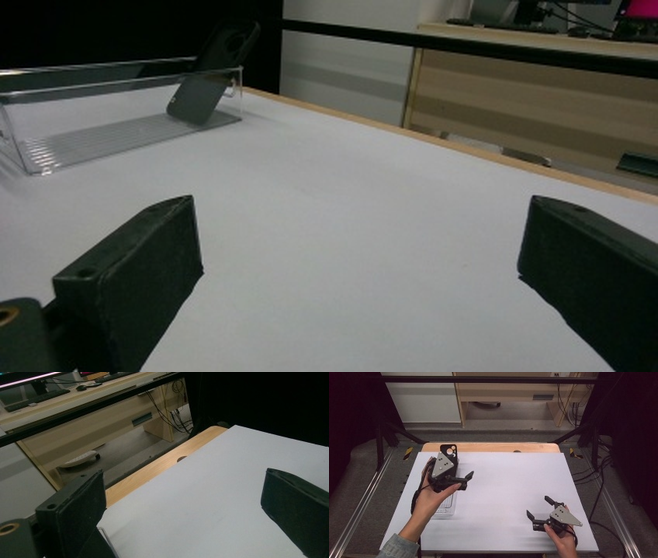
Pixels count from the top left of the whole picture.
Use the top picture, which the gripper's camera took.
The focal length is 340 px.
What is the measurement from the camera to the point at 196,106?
0.41m

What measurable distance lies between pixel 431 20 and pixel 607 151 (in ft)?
2.77

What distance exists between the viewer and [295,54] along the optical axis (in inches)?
69.17

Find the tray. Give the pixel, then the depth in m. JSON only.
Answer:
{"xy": [108, 136], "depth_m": 0.343}

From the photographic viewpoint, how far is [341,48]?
5.224 feet

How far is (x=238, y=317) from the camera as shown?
183 mm

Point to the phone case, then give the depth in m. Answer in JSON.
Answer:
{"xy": [212, 73], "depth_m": 0.413}

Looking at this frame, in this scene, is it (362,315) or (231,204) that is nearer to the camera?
(362,315)

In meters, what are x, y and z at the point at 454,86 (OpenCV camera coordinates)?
(0.518, -0.412, 1.388)

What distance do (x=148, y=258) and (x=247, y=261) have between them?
0.16 m

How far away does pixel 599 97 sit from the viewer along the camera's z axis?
1124 mm

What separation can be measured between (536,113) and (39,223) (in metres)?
1.44

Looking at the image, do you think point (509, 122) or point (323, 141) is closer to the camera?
point (323, 141)

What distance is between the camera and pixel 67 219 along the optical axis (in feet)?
0.81

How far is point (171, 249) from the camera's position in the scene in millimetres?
77

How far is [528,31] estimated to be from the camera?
1.34 m

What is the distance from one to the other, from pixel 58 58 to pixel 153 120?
784mm

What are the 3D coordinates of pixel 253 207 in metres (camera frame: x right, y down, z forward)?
(-0.062, 0.018, 0.282)

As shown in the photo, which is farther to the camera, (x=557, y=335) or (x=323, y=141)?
(x=323, y=141)
